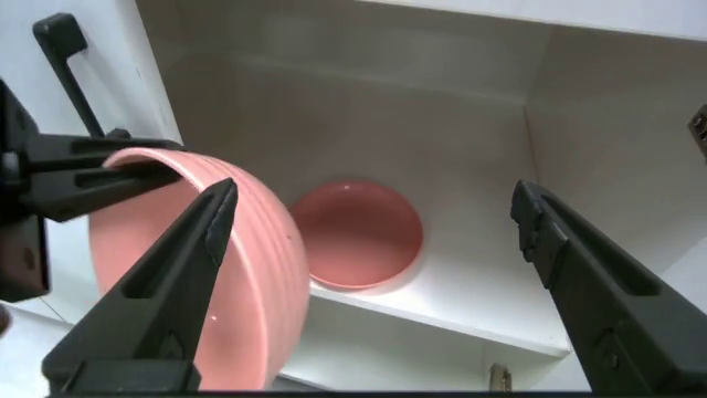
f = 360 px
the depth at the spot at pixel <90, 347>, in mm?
64 mm or so.
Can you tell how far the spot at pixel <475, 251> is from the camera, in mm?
417 mm or so.
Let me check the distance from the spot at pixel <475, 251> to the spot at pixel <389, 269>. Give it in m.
Around 0.110 m.
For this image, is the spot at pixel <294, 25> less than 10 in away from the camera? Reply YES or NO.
NO
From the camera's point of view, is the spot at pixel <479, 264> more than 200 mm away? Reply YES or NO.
YES
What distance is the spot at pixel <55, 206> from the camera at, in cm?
Roughly 16.5 cm from the viewpoint.
